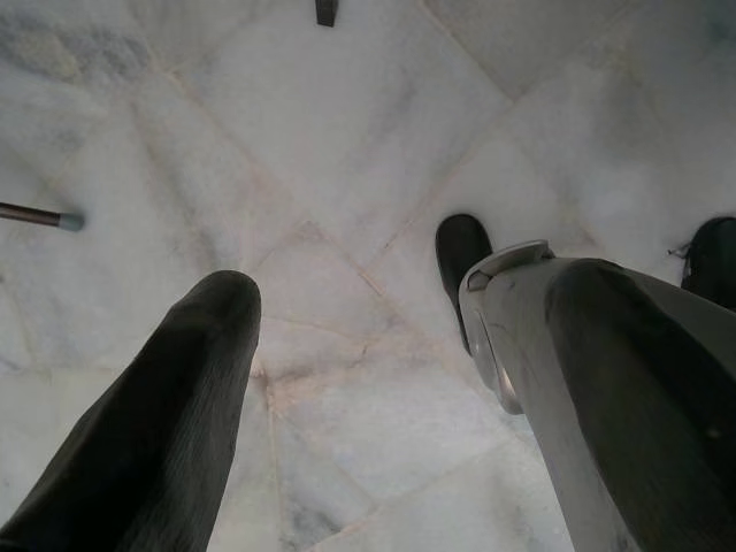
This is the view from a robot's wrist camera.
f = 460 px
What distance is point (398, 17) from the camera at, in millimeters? about 546 mm
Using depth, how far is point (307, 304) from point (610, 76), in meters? about 0.464 m
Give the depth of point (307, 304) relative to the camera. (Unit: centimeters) about 62.8 cm
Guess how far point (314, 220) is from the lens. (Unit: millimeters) about 606 mm
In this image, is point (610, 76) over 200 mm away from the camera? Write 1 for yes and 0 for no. 1
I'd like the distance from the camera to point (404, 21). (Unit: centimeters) about 54.6 cm
